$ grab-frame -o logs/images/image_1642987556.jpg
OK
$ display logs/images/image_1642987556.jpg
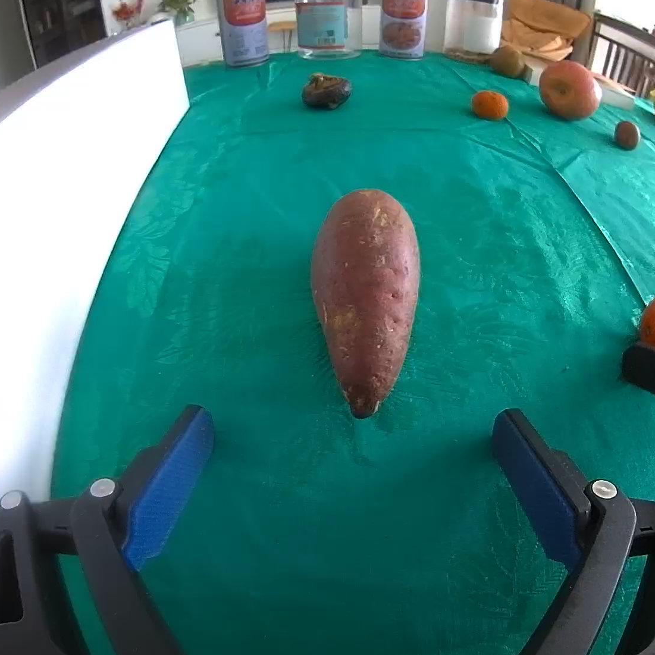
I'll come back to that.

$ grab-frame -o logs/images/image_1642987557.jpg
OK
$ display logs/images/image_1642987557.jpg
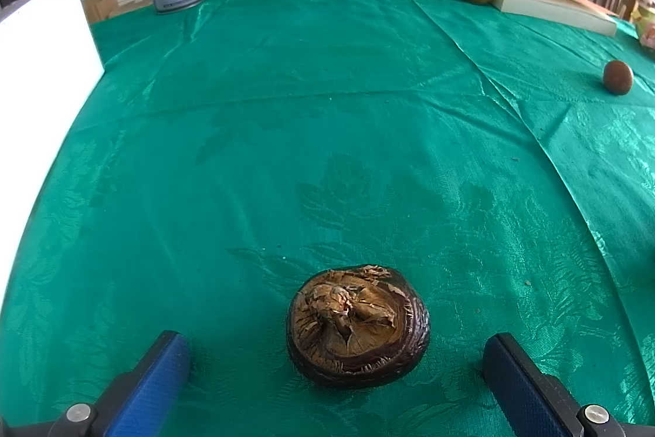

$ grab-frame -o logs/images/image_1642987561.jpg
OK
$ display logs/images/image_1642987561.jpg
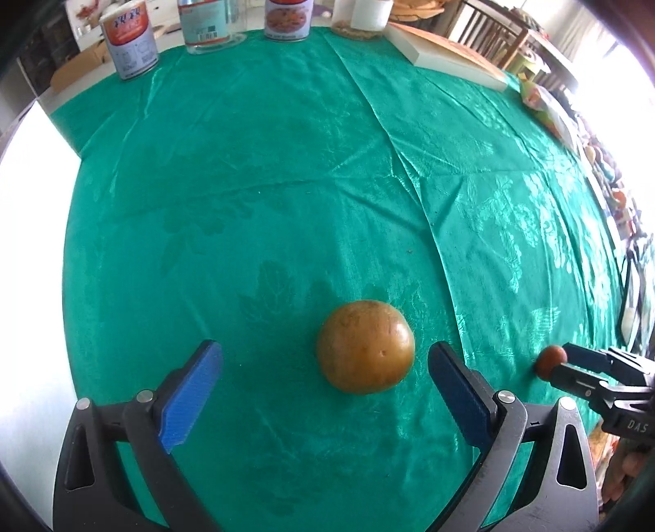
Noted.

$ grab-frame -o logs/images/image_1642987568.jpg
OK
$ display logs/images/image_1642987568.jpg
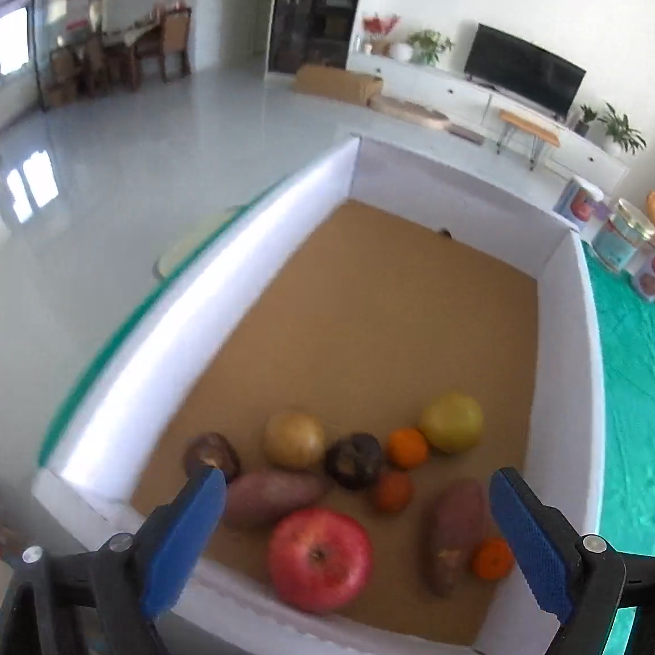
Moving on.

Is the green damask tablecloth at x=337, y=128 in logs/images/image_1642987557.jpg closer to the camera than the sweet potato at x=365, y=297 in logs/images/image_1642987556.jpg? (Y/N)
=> N
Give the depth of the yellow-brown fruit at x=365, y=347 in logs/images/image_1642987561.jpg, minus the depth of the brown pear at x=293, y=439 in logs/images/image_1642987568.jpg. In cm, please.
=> -12.1
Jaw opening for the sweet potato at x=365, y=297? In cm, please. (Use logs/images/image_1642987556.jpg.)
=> 3.2
